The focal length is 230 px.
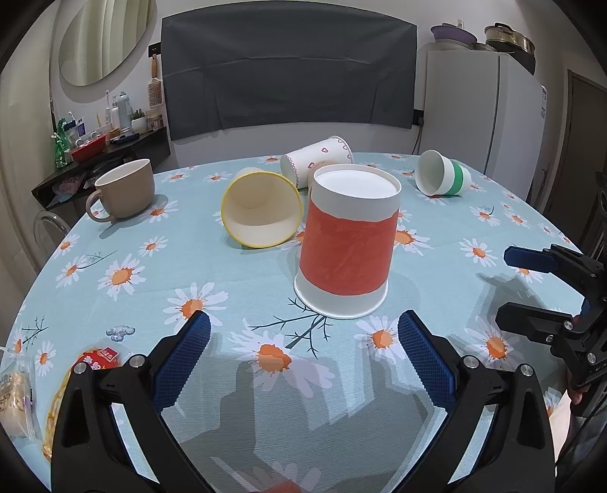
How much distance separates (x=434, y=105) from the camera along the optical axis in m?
0.868

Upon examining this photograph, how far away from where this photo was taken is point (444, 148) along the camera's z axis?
2.937 feet

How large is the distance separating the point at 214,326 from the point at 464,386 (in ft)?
0.506

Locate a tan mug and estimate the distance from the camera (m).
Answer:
(125,193), 0.251 m

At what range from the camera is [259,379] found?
12.4 centimetres

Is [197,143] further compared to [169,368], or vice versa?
[197,143]

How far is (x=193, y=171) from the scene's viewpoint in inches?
16.73

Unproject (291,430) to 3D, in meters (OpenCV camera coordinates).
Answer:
(-0.006, 0.100, 0.098)

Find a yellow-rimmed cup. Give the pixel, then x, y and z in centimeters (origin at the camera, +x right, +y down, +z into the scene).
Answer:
(262,209), at (-4.1, -3.9, 23.5)

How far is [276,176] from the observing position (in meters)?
0.197

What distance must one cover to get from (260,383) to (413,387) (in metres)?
0.095

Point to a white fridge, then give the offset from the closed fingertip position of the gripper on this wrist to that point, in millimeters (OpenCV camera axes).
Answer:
[478, 110], offset (716, -593, 492)

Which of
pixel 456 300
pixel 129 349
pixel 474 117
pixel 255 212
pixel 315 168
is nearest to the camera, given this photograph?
pixel 129 349

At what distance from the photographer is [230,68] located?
70.9 centimetres

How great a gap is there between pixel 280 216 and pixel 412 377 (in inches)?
7.45

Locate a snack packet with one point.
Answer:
[23, 394]

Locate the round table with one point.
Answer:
(193, 381)

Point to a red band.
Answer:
(347,250)

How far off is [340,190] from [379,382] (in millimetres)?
117

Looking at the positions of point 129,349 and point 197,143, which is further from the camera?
point 197,143

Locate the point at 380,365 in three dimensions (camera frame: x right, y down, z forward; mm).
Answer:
(50, 75, 131)

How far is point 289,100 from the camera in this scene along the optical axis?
84.5cm

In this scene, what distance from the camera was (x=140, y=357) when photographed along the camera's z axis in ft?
0.209
